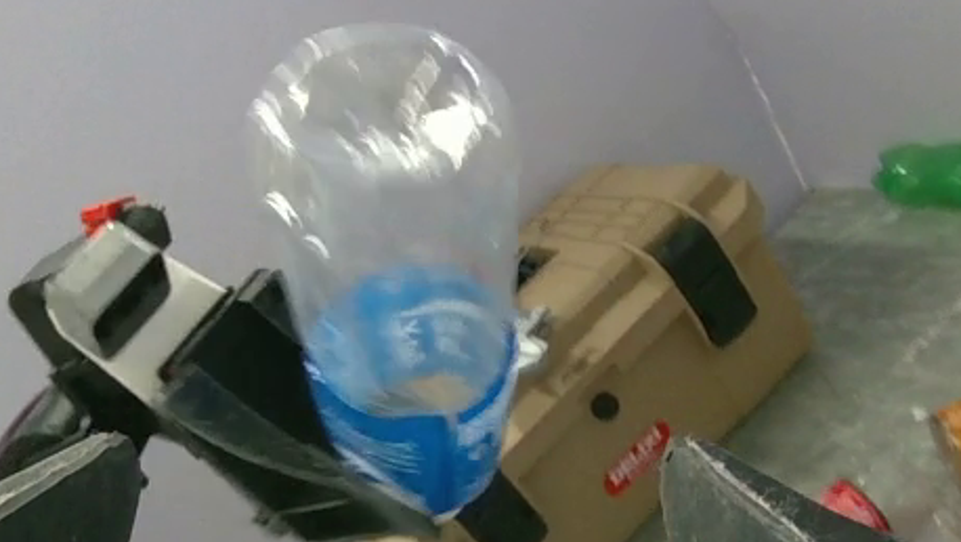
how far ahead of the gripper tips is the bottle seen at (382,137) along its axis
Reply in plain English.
The fingertips would come level with the bottle seen at (382,137) after a forward move of 92 mm.
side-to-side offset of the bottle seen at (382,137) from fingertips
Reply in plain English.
With respect to the gripper tips, the lateral displacement of the bottle seen at (382,137) is 7 mm to the left.
